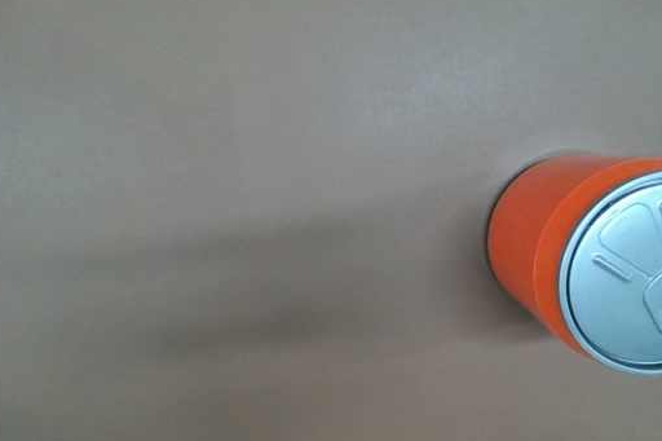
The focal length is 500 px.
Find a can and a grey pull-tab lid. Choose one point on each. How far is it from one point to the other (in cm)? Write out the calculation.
Can: at (635, 255), depth: about 38.0 cm
Grey pull-tab lid: at (661, 270), depth: about 38.3 cm
Gap in the image plane: about 2.5 cm
Depth gap = 38.3 - 38.0 = 0.3 cm
Distance = sqrt(gap in the image plane^2 + depth gap^2) = sqrt(2.5^2 + 0.3^2) = 2.5 cm
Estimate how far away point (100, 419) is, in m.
0.658
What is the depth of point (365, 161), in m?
0.565
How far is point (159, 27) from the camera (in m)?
0.533
